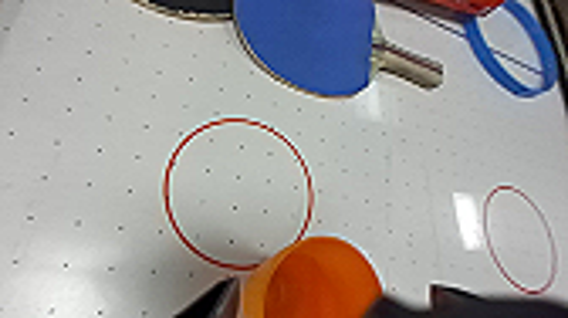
Find the difference in distance from the camera, the spot at x=262, y=25 versus the cup @ x=309, y=282.
(1) 0.134 metres
(2) 0.264 metres
(3) 0.068 metres
=> 3
The spot at x=79, y=103 and the spot at x=427, y=180: distance?
(1) 0.339 metres
(2) 0.100 metres
(3) 0.184 metres
=> 1
Which one is more distant from the lens: the spot at x=427, y=180 or the spot at x=79, y=103?
(1) the spot at x=427, y=180
(2) the spot at x=79, y=103
=> 1
checking depth order, the spot at x=157, y=21 or the spot at x=109, y=272 nearer the camera?
(1) the spot at x=109, y=272
(2) the spot at x=157, y=21
=> 1
Can you tell me whether the spot at x=234, y=285 or the spot at x=319, y=42 is closer to the camera?
(1) the spot at x=319, y=42
(2) the spot at x=234, y=285
=> 2
What is the direct line distance between the cup @ x=309, y=282 and the spot at x=234, y=285?
(1) 0.132 metres
(2) 0.074 metres
(3) 0.234 metres
(4) 0.042 metres
=> 1
